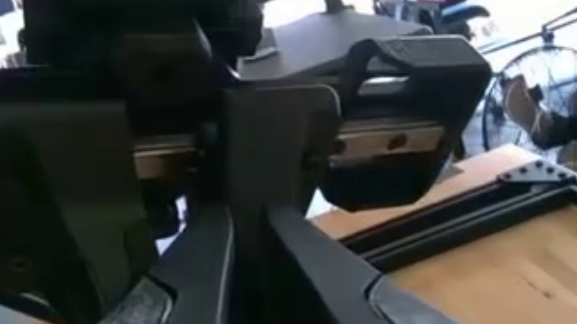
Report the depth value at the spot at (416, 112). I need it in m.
0.174

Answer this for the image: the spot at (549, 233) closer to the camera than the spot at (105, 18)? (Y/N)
N.

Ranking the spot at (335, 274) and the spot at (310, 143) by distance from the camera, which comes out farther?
spot at (310, 143)

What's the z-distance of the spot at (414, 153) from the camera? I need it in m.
0.183

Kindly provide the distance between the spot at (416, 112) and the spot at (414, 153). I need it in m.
0.015

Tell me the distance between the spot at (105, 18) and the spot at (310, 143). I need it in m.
0.058

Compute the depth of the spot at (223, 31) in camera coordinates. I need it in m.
0.154

